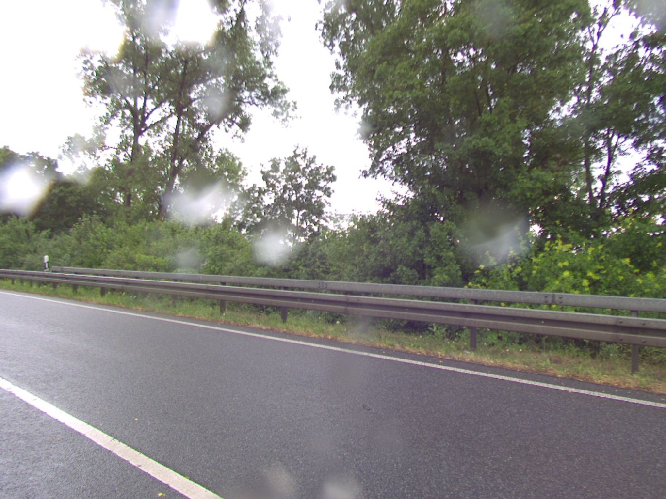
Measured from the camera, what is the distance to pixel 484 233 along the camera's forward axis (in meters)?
9.24

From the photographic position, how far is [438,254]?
993cm

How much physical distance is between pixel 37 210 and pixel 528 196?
30348 mm

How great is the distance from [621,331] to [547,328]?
2.57ft

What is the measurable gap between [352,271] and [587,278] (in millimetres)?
4728

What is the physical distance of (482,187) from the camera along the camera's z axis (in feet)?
34.0

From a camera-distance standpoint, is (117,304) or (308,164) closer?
(117,304)

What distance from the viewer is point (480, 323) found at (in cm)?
673

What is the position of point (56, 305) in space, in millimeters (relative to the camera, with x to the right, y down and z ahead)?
(-7606, 1496, 13016)

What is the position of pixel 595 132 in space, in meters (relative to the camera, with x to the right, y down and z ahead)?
(5.97, -2.58, 11.21)

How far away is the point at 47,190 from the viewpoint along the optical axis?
3138 cm

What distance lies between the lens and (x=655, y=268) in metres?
8.45

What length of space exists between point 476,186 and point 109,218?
3136 cm

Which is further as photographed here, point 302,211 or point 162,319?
point 302,211

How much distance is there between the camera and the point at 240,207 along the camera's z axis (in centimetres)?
4740

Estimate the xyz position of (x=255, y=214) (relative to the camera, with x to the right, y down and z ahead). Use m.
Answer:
(-7.05, -3.10, 43.67)

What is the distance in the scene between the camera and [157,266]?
16.1 meters

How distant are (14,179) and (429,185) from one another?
29.2 metres

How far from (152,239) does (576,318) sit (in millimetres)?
15738

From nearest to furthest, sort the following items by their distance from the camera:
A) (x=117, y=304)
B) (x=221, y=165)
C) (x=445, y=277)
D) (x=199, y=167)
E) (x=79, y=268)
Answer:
(x=445, y=277)
(x=117, y=304)
(x=79, y=268)
(x=199, y=167)
(x=221, y=165)

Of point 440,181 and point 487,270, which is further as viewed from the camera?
point 440,181

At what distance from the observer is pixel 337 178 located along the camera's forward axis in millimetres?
41930

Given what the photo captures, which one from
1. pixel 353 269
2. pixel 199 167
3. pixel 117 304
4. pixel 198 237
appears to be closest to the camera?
pixel 353 269
